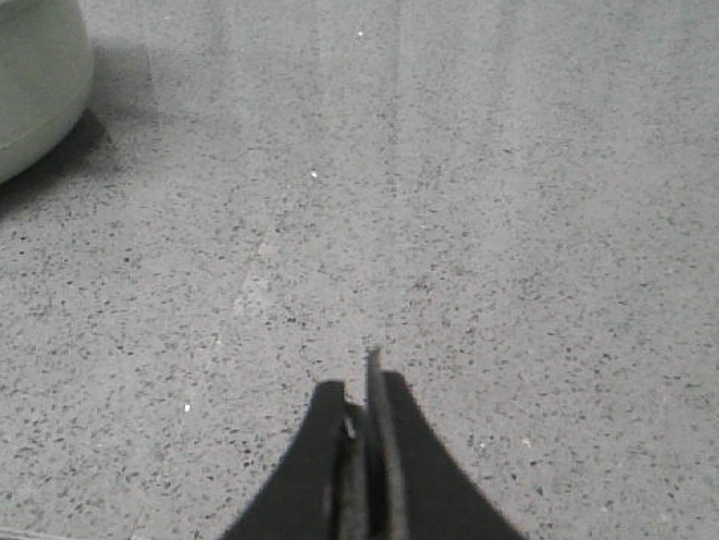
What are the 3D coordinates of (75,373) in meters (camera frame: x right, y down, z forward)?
(-0.118, 0.043, 0.307)

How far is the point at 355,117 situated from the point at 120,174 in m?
0.151

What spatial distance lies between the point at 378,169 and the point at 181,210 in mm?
115

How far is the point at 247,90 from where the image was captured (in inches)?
19.61

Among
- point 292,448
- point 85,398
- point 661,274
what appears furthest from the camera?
point 661,274

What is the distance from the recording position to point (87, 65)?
421mm

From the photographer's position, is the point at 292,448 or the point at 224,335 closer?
the point at 292,448

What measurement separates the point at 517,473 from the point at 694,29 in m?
0.455

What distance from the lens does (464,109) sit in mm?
480

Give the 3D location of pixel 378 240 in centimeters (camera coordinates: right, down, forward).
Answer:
(1.0, -1.5, 37.5)

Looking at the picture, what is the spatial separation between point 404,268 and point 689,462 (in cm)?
14.6

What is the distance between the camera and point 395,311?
33.6 cm

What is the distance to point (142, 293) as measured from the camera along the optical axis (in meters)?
0.344

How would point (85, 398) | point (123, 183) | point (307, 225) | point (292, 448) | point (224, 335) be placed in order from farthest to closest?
point (123, 183) → point (307, 225) → point (224, 335) → point (85, 398) → point (292, 448)

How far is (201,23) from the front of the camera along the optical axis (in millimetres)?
586

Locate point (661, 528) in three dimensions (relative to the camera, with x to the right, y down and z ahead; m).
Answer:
(0.102, 0.087, 0.259)

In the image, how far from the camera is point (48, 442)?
0.282m

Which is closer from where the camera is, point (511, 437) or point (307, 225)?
point (511, 437)

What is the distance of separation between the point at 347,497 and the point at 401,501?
10mm

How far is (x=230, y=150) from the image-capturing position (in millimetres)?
441

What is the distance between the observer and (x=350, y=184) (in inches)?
16.25

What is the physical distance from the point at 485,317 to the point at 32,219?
240mm

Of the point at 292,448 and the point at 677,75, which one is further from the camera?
the point at 677,75
